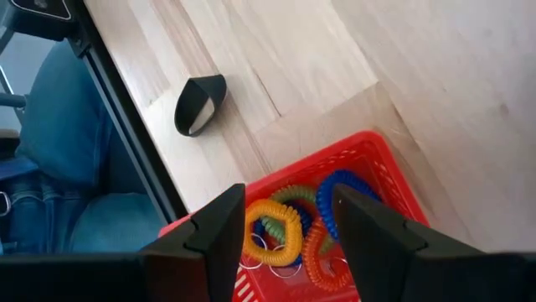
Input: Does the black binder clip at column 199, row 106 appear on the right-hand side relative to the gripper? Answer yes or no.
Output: No
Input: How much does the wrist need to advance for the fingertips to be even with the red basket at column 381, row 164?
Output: 23 millimetres.
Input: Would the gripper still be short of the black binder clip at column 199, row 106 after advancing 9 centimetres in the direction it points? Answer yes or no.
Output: Yes
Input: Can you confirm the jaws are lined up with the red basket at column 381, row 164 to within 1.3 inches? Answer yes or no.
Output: No
